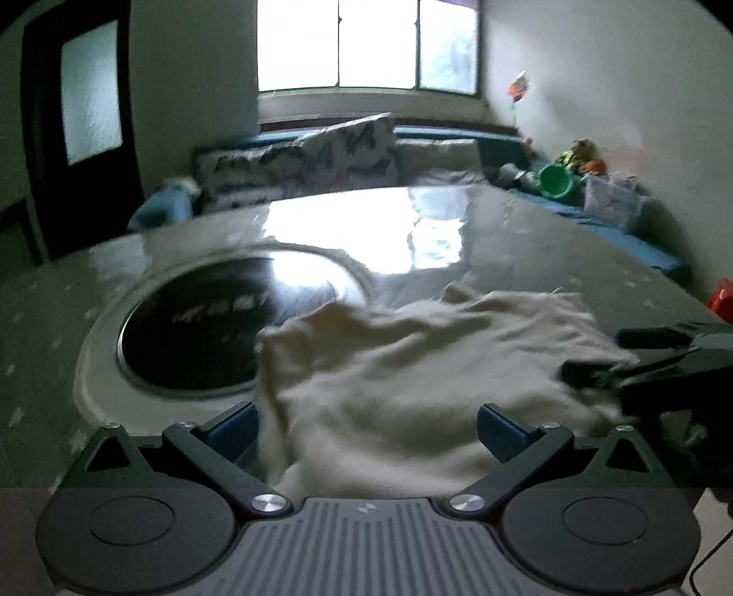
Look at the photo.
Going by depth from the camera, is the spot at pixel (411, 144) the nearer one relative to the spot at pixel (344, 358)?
no
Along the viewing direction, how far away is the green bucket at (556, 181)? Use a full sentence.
The range from the camera to the green bucket at (556, 181) is 1.85 m.
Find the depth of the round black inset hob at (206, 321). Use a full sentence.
The distance between the camera and the round black inset hob at (206, 321) comes out to 0.30 m.
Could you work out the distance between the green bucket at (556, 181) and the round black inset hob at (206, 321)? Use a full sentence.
The real-world distance between the green bucket at (556, 181) and the round black inset hob at (206, 321) is approximately 2.27 m.
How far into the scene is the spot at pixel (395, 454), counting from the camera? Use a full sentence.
In this image, the depth of the spot at pixel (395, 454) is roughly 0.17 m.
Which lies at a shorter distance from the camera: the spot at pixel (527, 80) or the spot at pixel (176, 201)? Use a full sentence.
Between the spot at pixel (527, 80) and the spot at pixel (176, 201), the one closer to the camera is the spot at pixel (176, 201).
